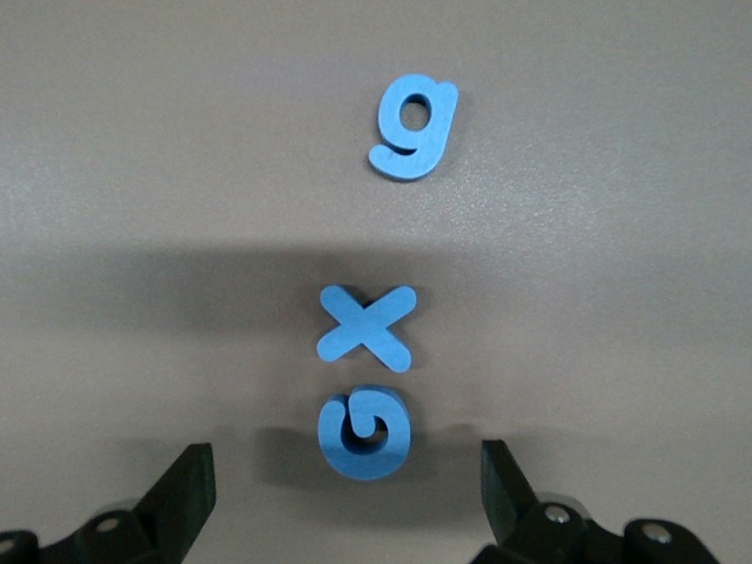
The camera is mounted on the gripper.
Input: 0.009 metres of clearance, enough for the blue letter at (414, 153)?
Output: No.
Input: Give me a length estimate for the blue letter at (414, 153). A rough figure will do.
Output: Around 0.03 metres.
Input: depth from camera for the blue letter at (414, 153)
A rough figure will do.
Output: Around 0.14 metres.
